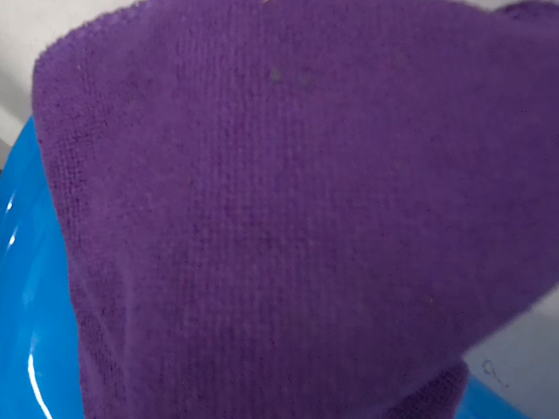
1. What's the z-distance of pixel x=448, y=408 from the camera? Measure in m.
0.108 metres
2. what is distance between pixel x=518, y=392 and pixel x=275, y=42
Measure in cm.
15.0 centimetres
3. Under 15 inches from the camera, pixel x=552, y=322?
yes
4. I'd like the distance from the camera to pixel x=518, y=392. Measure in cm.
17.3 centimetres
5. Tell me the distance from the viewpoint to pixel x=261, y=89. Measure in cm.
7.3 centimetres
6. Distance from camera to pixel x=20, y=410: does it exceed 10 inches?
no
